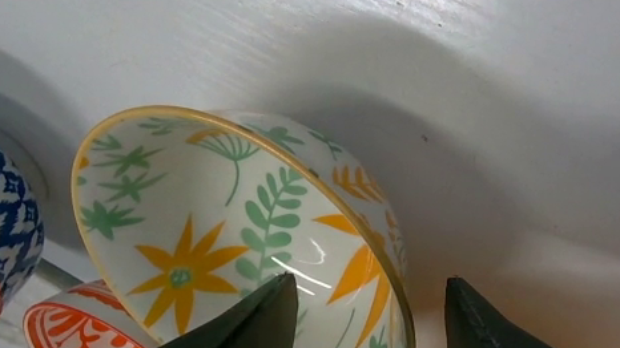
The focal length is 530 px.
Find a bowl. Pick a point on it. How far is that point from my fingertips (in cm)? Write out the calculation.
Where the fingertips would meet: pixel (368, 286), depth ≈ 14.9 cm
Bowl: pixel (200, 205), depth ≈ 20.1 cm
Forward = object depth − fingertip depth = 20.1 − 14.9 = 5.2 cm
Right of the fingertips ≈ -6.7 cm
Down from the fingertips ≈ -2.5 cm
Straight-line distance = √(forward² + right² + down²) = √(5.2² + (-6.7)² + (-2.5)²) = 8.8 cm
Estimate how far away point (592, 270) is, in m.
0.168
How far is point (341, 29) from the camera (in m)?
0.156
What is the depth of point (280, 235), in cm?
20.8
